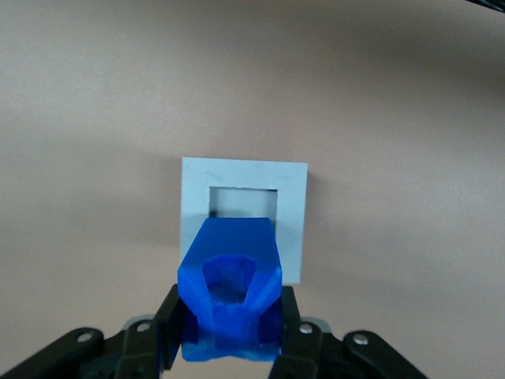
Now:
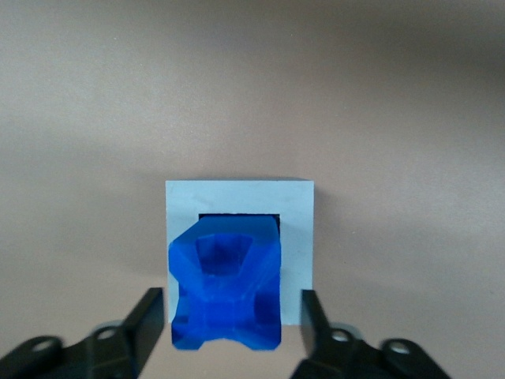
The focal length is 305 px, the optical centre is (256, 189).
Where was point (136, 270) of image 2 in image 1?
[142, 245]
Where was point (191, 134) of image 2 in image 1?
[191, 123]
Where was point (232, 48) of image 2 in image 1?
[228, 47]
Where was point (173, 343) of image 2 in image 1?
moved
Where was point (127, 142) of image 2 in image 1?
[133, 130]
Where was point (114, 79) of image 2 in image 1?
[122, 73]
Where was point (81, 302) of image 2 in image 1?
[91, 275]
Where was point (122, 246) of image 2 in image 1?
[129, 224]
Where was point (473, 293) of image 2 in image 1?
[436, 264]
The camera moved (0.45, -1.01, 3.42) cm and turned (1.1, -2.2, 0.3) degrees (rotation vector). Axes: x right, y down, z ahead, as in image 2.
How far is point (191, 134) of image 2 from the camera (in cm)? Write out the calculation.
Match in image 1: (191, 123)
Lens distortion: small
With the camera's turn undone = (191, 123) rotated by (-1.1, 2.2, -0.3) degrees = (203, 130)
Parallax in x = 203 − 191 = 12 px
Pixels from centre = 203 − 256 = -53 px
Depth = (focal length × move right − pixels from centre × move ahead) / parallax = (305 × 0.45 − (-53) × 3.42) / 12 = (137.25 − (-181.26)) / 12 = 318.51 / 12 = 26.5 cm
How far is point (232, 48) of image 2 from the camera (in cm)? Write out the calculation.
Match in image 1: (228, 47)
Lens distortion: small
With the camera's turn undone = (228, 47) rotated by (-1.1, 2.2, -0.3) degrees = (239, 55)
Parallax in x = 239 − 232 = 7 px, too small to triangulate
Depth by eye ≈ 25.3 cm
